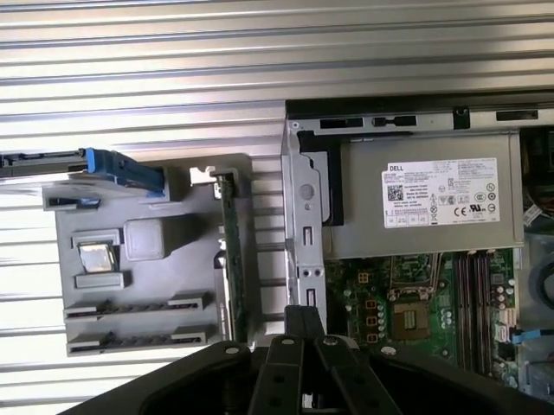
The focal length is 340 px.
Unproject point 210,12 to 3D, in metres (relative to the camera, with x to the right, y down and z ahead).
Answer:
(-0.074, -0.220, 0.376)

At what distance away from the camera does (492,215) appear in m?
0.225

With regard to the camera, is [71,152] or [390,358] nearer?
[390,358]

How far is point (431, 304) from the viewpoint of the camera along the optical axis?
1.210ft

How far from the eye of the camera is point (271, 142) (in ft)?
1.239

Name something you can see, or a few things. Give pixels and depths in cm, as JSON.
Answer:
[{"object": "grey power supply", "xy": [433, 203], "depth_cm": 22.4}, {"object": "green expansion card", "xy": [231, 251], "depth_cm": 31.5}]

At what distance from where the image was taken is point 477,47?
0.373 m

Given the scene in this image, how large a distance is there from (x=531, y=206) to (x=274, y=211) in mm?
261

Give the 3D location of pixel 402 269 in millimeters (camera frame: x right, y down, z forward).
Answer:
(134, 63, 367)

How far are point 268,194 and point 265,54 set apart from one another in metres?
0.156

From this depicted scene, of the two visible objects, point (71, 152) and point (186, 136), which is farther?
point (186, 136)

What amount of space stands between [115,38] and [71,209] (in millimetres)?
196

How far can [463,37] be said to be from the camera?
373 millimetres

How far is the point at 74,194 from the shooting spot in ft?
0.989

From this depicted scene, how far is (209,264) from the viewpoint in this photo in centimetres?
37.1

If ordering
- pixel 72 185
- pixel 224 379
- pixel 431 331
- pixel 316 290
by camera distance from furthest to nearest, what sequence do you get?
pixel 431 331, pixel 72 185, pixel 316 290, pixel 224 379

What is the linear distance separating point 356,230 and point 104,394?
0.566 feet

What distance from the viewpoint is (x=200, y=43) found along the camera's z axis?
0.376m
